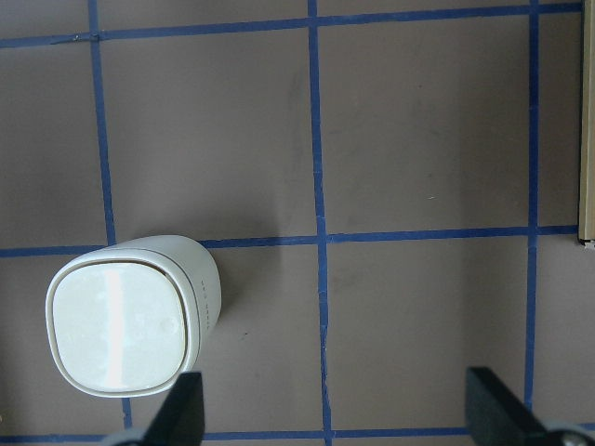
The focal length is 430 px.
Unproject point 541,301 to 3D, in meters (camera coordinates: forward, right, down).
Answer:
(0.488, 0.271, 0.093)

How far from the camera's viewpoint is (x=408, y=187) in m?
0.48

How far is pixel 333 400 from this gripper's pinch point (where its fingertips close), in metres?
0.39

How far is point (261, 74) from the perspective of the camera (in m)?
0.47

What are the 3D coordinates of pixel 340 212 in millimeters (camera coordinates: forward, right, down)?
(484, 42, -9)

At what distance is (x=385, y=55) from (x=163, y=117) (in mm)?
253

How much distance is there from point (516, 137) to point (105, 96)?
0.45 meters

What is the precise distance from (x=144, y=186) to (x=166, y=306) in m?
0.18

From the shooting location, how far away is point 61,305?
366 mm

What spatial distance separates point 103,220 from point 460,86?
426mm

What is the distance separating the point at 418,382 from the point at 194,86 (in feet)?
1.39

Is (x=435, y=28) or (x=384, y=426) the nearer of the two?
(x=435, y=28)

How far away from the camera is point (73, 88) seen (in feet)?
1.57

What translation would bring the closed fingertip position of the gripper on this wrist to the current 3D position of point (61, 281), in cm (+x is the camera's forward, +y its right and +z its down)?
(20.4, -21.5, -0.8)

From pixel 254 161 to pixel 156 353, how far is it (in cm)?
22.4

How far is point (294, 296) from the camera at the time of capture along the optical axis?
0.50 m

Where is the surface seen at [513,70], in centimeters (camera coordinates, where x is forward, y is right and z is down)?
(45.8, 22.5, -16.1)

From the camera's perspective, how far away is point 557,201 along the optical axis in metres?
0.47

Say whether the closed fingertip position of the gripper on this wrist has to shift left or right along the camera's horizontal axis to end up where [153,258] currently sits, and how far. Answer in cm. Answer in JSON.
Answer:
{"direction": "left", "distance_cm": 13.7}

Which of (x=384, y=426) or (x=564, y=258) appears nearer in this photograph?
(x=564, y=258)

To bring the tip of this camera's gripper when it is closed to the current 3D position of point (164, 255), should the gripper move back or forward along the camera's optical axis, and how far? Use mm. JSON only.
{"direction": "forward", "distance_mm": 217}

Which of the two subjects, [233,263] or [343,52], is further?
[233,263]

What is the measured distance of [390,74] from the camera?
0.46 meters

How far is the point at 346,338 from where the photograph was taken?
1.647 feet

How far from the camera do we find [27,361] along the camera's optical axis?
52.2 cm
